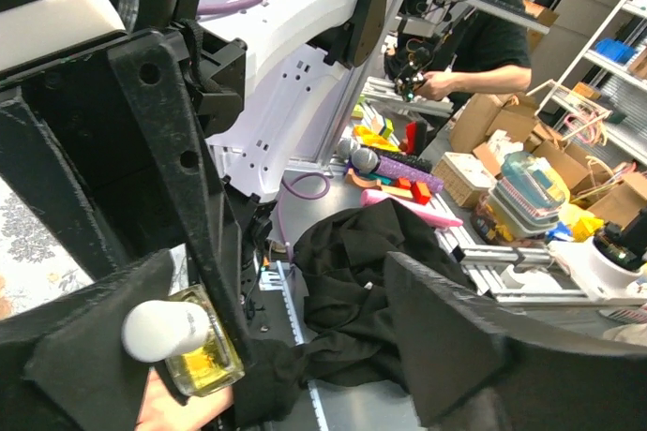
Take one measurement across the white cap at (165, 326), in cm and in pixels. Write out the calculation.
Physical size: about 1.5 cm
Edges: (165, 301), (165, 357)
Size in the image = 357 - 301 = 56 px
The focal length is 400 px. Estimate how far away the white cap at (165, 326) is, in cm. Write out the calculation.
Depth = focal length * physical size / size in the image = 400 * 1.5 / 56 = 10.7 cm
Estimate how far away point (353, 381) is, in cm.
51.8
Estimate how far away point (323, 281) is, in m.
0.577
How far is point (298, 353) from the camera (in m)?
0.482
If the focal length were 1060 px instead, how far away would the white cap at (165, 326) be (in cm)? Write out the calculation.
Depth = focal length * physical size / size in the image = 1060 * 1.5 / 56 = 28.4 cm
